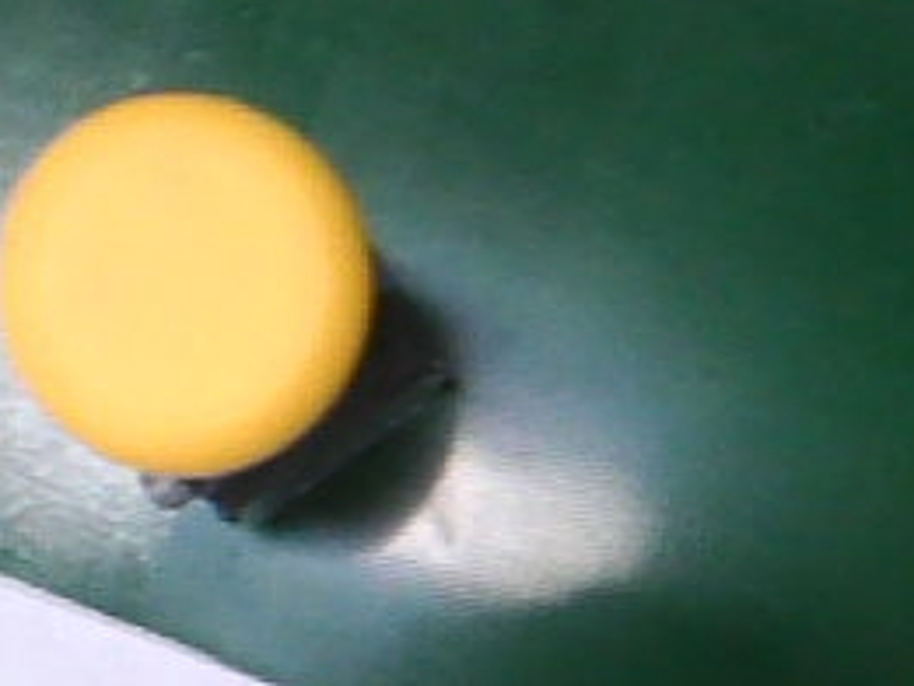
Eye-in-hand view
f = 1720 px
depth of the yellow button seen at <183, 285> 6.9 inches
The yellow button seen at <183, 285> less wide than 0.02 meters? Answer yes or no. No
